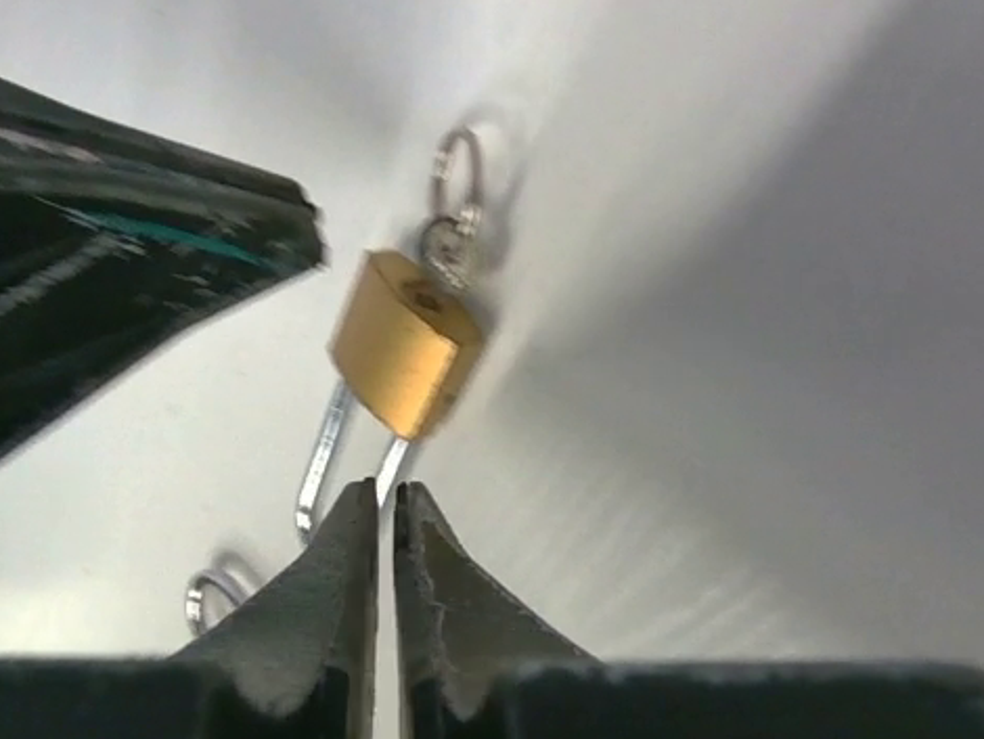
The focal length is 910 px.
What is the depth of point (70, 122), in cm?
13.8
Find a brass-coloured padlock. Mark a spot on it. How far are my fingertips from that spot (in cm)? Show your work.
Where the fingertips would meet: pixel (383, 499), depth ≈ 15.0 cm
Brass-coloured padlock: pixel (407, 346), depth ≈ 17.1 cm
Ahead = object depth − fingertip depth = 17.1 − 15.0 = 2.1 cm
Right of the fingertips ≈ 0.4 cm
Down from the fingertips ≈ -2.6 cm
Total distance = √(ahead² + right² + down²) = √(2.1² + 0.4² + (-2.6)²) = 3.4 cm
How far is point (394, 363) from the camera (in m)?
0.174
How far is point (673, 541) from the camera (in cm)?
14.9
